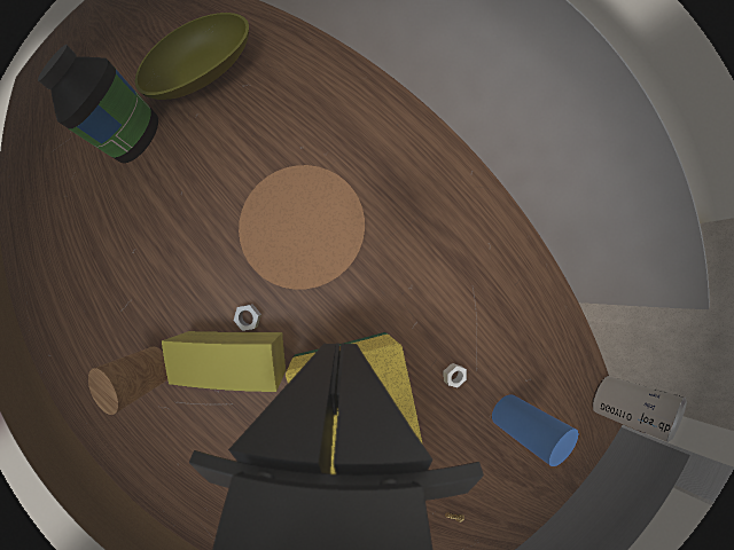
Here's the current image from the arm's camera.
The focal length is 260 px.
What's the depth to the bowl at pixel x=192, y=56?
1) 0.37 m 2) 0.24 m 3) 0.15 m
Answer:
3
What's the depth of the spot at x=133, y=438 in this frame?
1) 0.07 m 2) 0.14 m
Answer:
2
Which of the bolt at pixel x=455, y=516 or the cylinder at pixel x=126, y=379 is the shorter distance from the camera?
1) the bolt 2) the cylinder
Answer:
2
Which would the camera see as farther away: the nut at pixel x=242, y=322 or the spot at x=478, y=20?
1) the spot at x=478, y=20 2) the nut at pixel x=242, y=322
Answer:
1
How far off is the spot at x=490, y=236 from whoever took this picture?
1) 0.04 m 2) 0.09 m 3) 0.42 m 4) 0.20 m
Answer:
4
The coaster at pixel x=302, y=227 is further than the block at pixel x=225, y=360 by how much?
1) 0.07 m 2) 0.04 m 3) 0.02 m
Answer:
2
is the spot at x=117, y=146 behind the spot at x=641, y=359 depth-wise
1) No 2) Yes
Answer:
1
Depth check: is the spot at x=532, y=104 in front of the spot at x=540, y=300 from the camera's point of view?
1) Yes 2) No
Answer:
2
